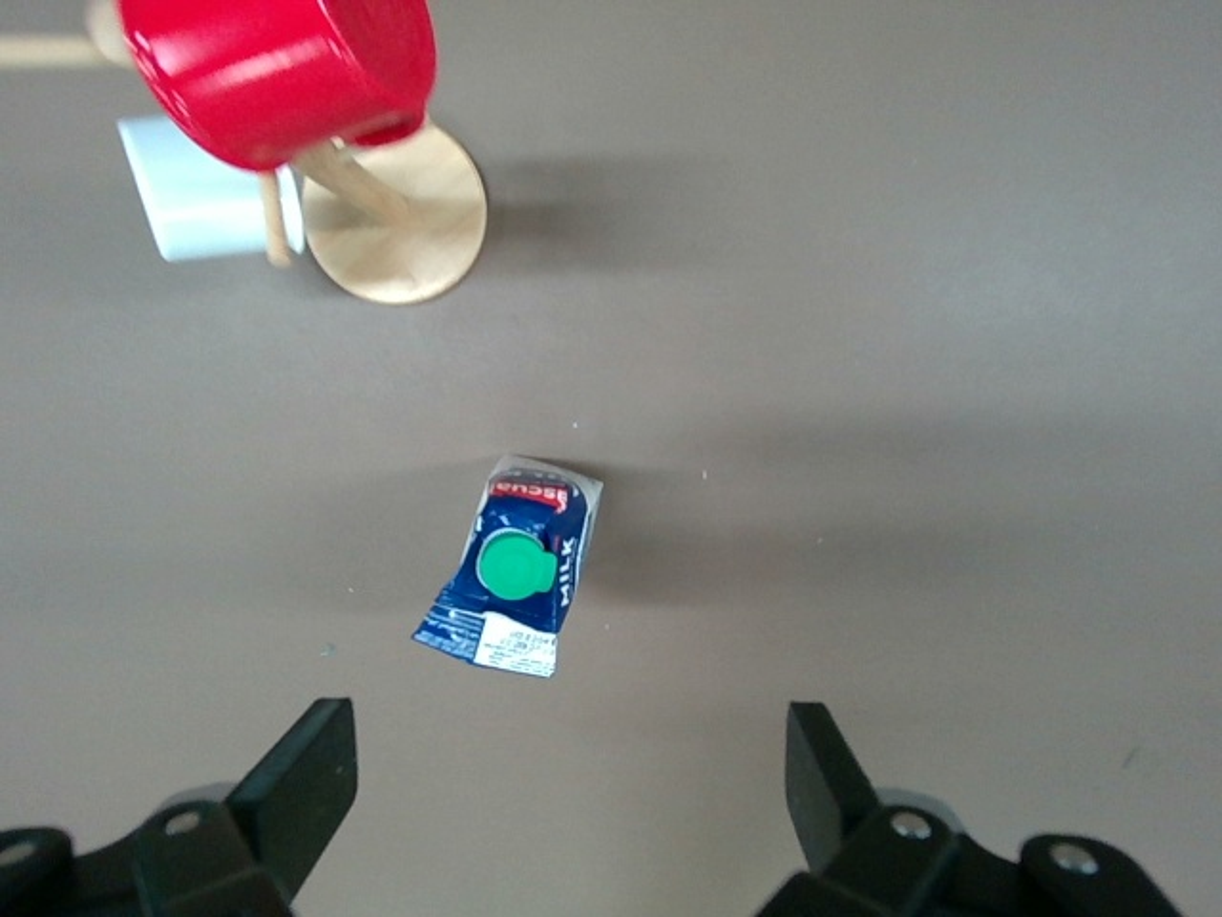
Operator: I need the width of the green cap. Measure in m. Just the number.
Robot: 0.034
